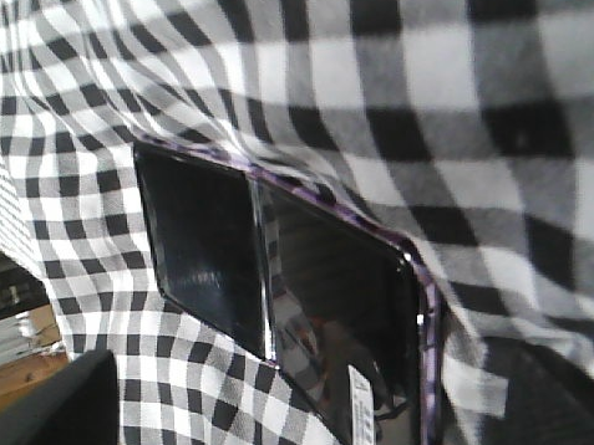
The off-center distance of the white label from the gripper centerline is 1.2 centimetres right.
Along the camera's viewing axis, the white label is 16.6 centimetres out.
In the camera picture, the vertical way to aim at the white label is down.
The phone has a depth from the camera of 17.5 centimetres.
